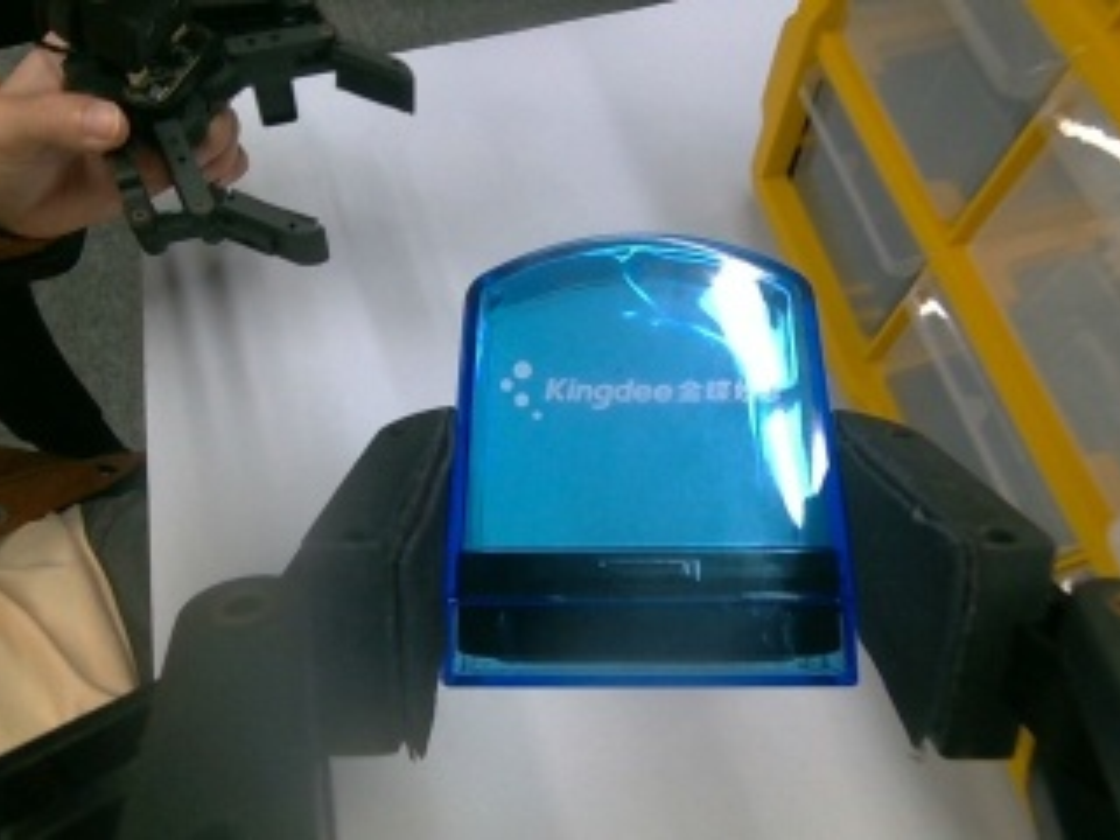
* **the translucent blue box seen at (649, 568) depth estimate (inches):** 3.3
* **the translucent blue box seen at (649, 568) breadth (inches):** 1.7
